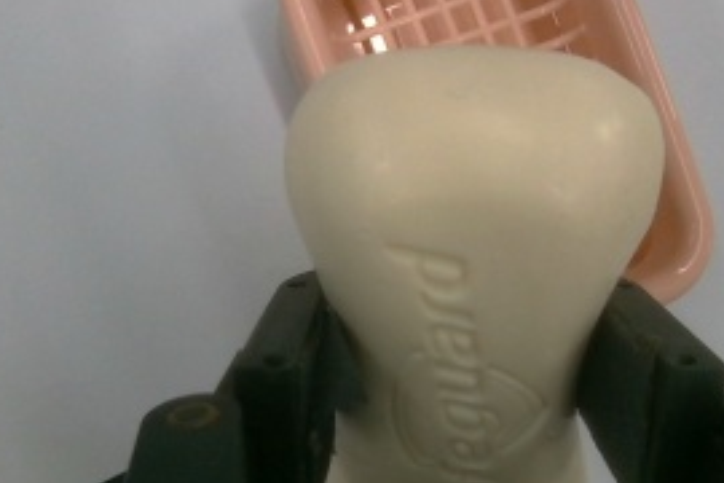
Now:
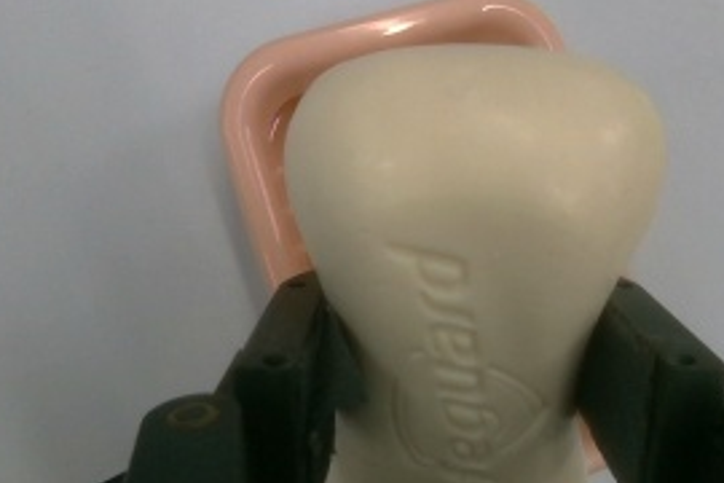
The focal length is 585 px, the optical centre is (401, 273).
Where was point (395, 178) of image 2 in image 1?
moved
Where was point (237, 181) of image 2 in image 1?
[293, 36]
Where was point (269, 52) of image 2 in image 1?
out of view
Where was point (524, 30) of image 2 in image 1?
out of view
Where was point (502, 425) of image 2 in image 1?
moved
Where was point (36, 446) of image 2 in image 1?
[112, 324]
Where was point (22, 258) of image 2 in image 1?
[93, 143]
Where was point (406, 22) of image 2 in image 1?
out of view
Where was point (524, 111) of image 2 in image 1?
moved
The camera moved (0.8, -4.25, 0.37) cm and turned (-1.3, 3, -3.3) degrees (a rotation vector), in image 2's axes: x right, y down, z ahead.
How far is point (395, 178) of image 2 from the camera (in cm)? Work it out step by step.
Same point in image 1: it moved, so can't triangulate
Estimated depth ≈ 7.5 cm
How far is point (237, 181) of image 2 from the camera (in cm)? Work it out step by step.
Same point in image 1: (293, 36)
Lens distortion: small
Without the rotation = (293, 36) rotated by (1.3, -3, 3.3) degrees = (274, 11)
Parallax in y = 11 - 181 = -170 px
Pixels from centre = 11 - 273 = -262 px
Depth = (focal length · move down - pixels from centre · move ahead) / parallax = (585 · (-4.25) - (-262) · 0.37) / (-170) = (-2486.25 - (-96.94)) / (-170) = -2389.31 / (-170) = 14.1 cm
